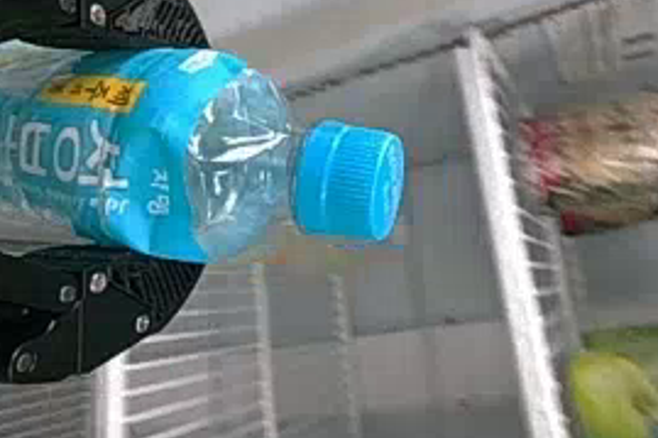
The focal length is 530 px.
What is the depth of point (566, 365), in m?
0.312
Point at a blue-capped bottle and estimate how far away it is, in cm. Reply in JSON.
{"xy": [135, 150], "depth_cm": 13.3}
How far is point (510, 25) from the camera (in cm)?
34.6
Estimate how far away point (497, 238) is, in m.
0.277
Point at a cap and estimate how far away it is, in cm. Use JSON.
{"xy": [333, 152], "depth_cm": 13.6}
